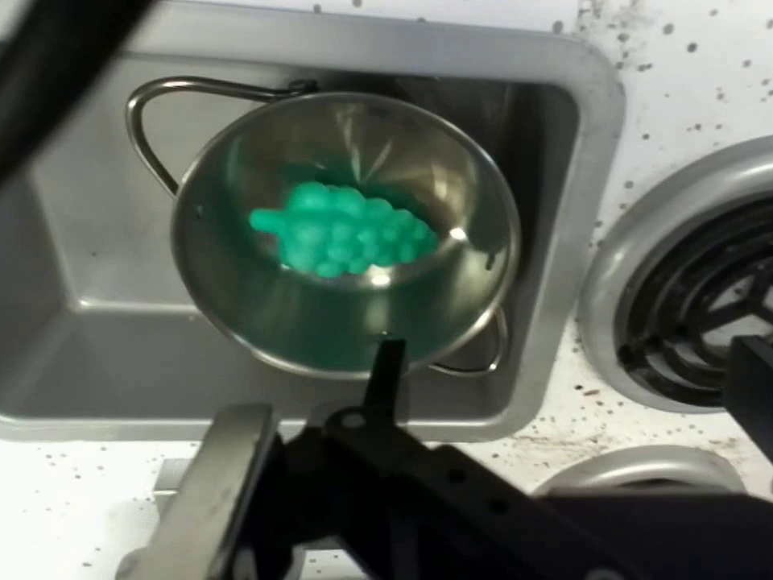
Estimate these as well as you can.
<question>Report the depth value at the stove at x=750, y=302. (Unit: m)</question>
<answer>0.239 m</answer>
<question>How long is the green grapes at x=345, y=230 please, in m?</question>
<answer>0.071 m</answer>
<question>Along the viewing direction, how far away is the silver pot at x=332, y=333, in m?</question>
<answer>0.244 m</answer>
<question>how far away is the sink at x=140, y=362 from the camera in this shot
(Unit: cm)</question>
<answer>29.3 cm</answer>
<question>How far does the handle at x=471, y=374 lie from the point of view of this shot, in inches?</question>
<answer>10.2 in</answer>
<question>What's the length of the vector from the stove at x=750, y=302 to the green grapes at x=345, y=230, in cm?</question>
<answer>16.4 cm</answer>
